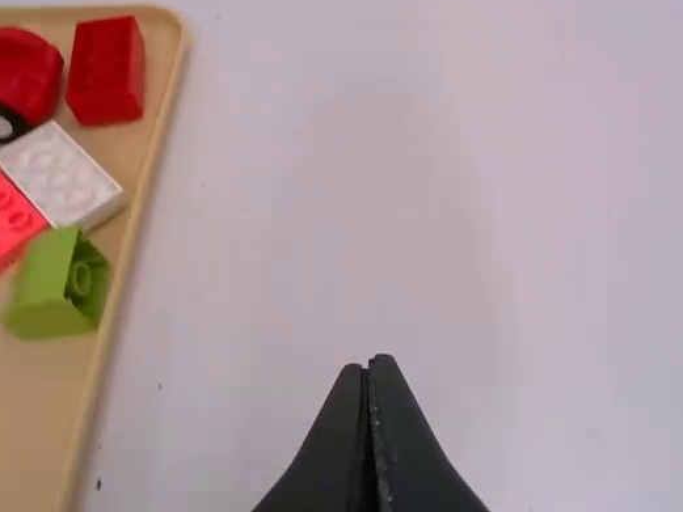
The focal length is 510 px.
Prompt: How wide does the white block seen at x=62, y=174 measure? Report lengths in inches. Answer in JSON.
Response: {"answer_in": 1.3}

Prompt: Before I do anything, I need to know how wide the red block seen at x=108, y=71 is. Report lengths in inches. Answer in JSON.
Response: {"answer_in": 1.4}

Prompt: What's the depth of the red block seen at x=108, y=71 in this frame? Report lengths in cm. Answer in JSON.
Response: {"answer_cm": 24.7}

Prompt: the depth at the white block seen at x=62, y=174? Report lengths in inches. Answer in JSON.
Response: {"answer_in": 9.0}

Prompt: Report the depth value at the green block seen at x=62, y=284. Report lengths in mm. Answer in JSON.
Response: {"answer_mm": 184}

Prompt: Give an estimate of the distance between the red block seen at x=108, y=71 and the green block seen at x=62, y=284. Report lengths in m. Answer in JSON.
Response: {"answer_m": 0.114}

